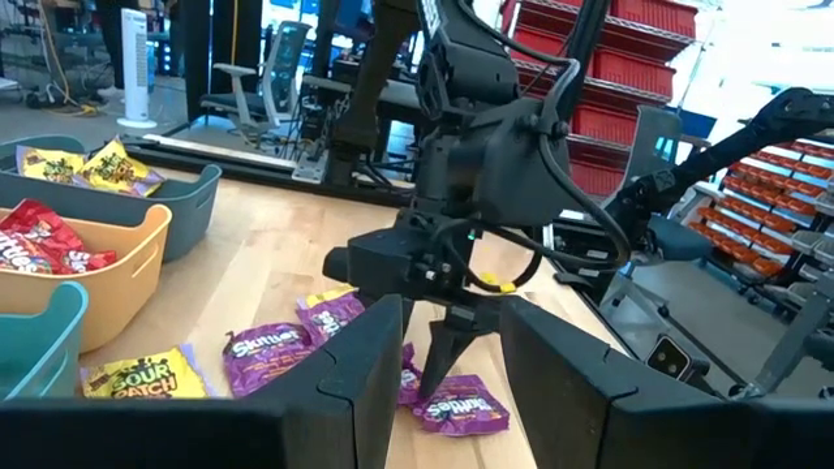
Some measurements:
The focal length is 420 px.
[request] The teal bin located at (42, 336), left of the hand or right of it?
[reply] Left.
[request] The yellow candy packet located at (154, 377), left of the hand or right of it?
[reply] Left.
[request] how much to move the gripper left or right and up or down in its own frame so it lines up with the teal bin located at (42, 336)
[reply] Left: 25.5 centimetres, down: 9.6 centimetres.
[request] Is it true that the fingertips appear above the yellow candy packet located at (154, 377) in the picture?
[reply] Yes.
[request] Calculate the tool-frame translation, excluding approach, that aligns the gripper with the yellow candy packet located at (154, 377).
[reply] Left: 19.9 centimetres, down: 13.8 centimetres.
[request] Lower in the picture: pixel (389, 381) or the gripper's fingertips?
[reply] Pixel (389, 381).
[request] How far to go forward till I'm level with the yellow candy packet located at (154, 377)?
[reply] 14.9 centimetres.
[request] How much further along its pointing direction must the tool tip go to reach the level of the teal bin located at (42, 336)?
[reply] 13.6 centimetres.
